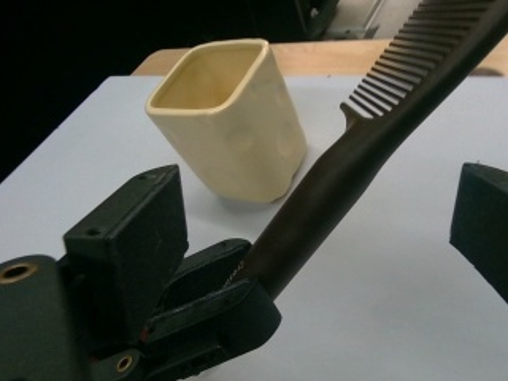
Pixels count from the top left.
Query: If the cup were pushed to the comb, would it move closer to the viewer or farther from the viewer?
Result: Closer
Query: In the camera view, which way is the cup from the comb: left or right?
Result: Left
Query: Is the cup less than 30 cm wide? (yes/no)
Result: Yes
